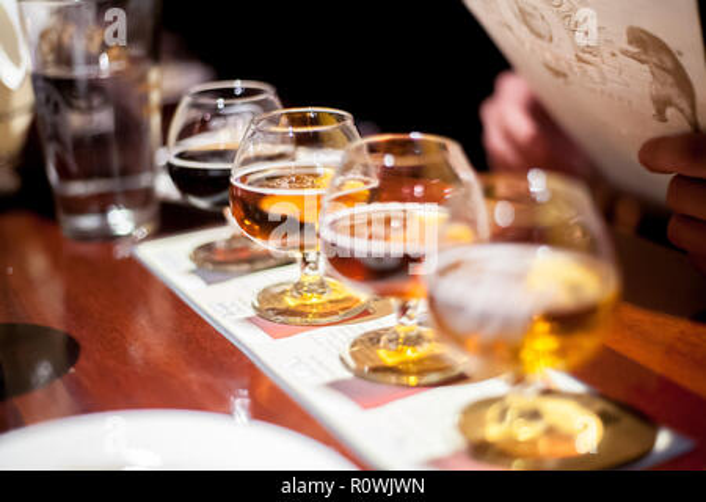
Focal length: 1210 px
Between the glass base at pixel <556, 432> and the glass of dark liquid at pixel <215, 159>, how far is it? Roughly 24.4 centimetres
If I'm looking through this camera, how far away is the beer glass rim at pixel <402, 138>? Roughly 48.9 centimetres
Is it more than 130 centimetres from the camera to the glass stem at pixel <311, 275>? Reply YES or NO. NO
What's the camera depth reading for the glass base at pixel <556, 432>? Roughly 44.4 centimetres
